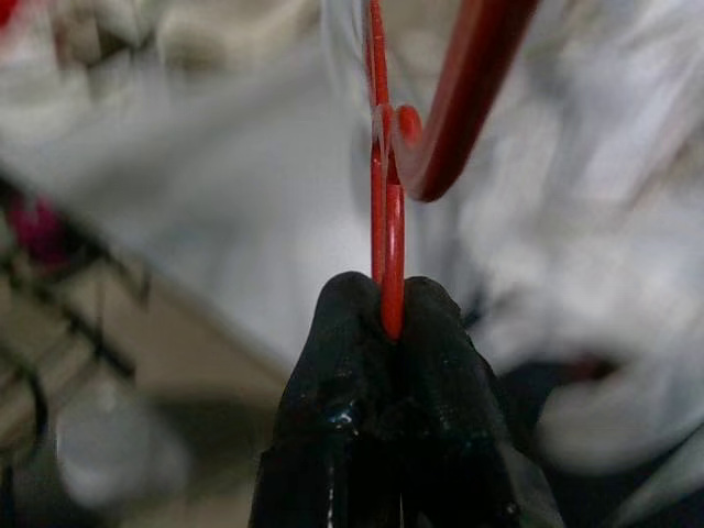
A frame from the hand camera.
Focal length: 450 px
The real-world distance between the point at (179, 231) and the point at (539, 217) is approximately 23.7 centimetres.
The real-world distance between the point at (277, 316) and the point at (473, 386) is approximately 19.9 centimetres.
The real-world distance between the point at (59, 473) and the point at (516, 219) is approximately 32.0 centimetres.
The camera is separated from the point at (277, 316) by 25.1 centimetres.
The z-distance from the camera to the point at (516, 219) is 23.6 centimetres.
